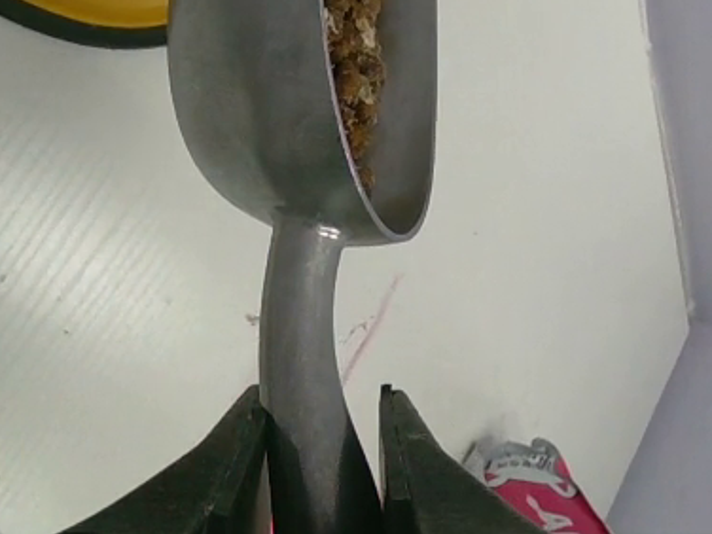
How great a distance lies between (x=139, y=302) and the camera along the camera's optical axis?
12.28 inches

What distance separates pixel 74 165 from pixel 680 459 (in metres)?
0.995

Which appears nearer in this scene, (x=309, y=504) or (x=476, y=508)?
(x=476, y=508)

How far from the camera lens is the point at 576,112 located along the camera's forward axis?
0.598 metres

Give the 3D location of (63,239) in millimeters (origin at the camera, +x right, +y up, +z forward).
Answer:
(-109, 10, 278)

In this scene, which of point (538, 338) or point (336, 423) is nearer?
point (336, 423)

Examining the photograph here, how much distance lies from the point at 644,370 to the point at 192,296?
774 mm

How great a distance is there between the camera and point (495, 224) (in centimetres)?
53.6

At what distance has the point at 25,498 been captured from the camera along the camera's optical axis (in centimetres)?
29.1

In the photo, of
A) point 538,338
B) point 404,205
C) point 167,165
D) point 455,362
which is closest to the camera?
point 404,205

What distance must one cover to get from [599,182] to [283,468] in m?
0.610

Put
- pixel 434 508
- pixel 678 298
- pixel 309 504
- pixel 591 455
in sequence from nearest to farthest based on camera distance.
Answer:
pixel 434 508 → pixel 309 504 → pixel 591 455 → pixel 678 298

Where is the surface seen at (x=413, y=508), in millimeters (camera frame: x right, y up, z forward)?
(7, -28, 85)

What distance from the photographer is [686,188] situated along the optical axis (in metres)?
0.864

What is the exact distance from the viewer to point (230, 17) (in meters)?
0.121

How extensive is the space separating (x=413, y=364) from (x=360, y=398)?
56 millimetres

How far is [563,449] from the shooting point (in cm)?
78.2

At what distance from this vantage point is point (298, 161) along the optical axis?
0.125m

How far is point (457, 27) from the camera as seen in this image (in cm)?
44.2

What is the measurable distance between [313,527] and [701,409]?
3.559ft

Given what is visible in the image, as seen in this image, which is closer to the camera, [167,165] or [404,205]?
[404,205]

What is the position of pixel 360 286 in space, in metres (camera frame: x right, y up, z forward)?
(0.003, -0.012, 0.430)

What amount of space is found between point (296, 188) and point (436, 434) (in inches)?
17.63
